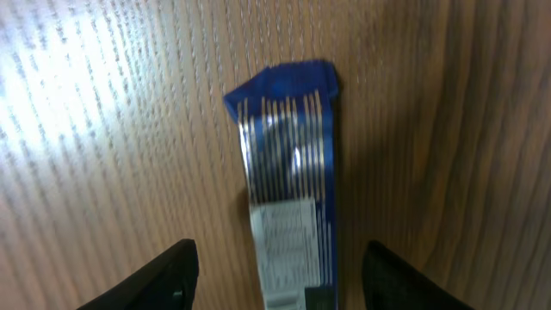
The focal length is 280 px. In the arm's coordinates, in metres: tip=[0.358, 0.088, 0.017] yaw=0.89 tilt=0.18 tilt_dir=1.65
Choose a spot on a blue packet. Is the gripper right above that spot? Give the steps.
Blue packet: at (278, 106)
Where the gripper would land: (271, 234)
Gap right in the image ~ 0.002 m
Gap up in the image ~ 0.048 m
Image right, in the arm's axes = (cos(yaw), sin(yaw)) = (cos(0.89), sin(0.89)) = (0.629, 0.777)
Image up, in the arm's axes = (-sin(yaw), cos(yaw)) = (-0.777, 0.629)
Move = gap right * image right + gap up * image up = 0.002 * (0.629, 0.777) + 0.048 * (-0.777, 0.629) = (-0.036, 0.032) m
Goal = tip + move = (0.358, 0.088) + (-0.036, 0.032) = (0.322, 0.120) m
Distance to move = sqrt((-0.036)**2 + 0.032**2) = 0.048 m
Lined up (within 0.02 m)? 0.048 >= 0.02, so no
